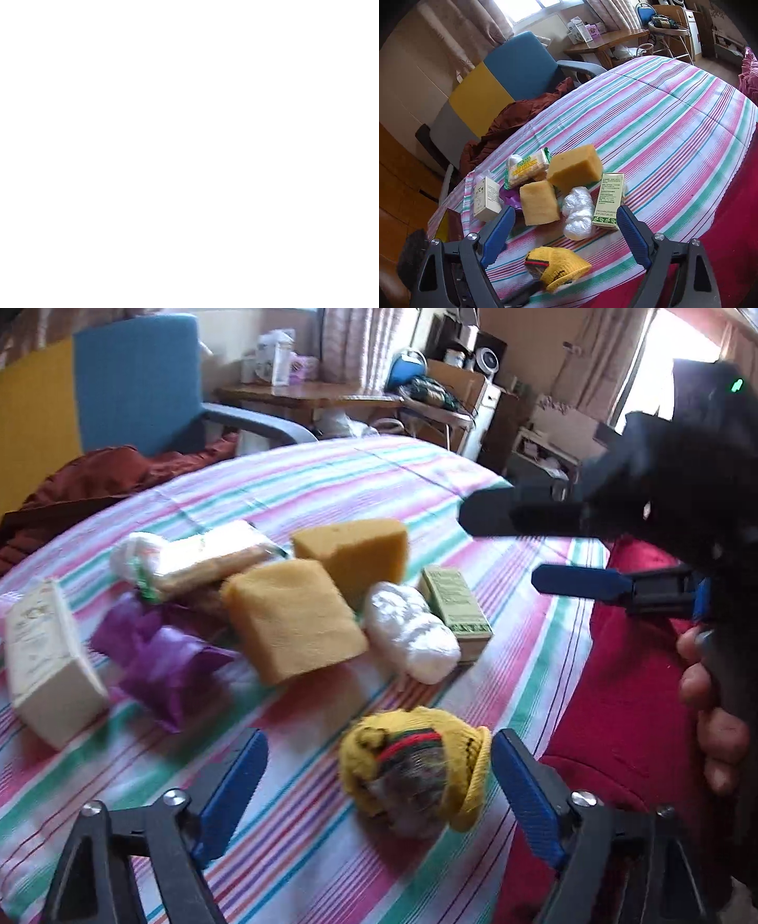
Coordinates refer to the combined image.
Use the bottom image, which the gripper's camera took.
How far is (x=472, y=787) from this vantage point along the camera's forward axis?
120 millimetres

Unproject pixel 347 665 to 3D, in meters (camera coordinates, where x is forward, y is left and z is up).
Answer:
(0.203, 0.020, -0.031)

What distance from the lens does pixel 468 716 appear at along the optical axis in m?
0.191

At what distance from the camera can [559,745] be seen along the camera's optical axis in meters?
0.144

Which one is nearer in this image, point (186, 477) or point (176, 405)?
point (186, 477)

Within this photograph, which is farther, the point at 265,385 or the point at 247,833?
the point at 265,385

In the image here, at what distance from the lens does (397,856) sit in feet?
0.410

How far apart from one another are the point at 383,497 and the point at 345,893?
1.304 feet

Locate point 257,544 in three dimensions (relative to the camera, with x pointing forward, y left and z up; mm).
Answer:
(222, 88, 54)

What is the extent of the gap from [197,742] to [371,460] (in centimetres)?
47.7

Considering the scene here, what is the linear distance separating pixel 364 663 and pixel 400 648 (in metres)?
0.034

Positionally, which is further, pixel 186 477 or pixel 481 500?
pixel 186 477

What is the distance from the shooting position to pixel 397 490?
413 millimetres

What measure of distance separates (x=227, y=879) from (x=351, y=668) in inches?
5.69

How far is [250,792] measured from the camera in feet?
0.287

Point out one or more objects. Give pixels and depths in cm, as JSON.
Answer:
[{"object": "yellow knit", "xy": [419, 772], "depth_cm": 11.4}]

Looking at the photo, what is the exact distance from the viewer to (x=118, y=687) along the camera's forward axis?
151 mm

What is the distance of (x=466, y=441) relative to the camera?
6.162 ft
